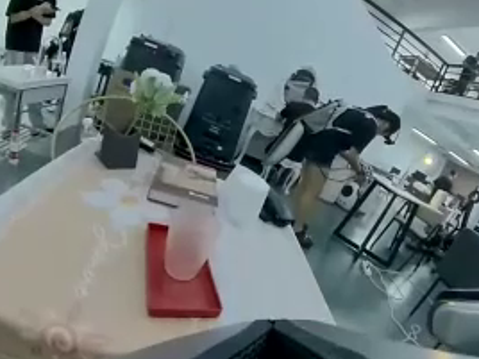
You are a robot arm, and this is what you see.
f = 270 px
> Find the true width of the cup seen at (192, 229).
About 6.9 centimeters.
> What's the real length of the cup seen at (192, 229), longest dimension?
About 11.7 centimeters.
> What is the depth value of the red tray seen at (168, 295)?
About 35.9 centimeters.
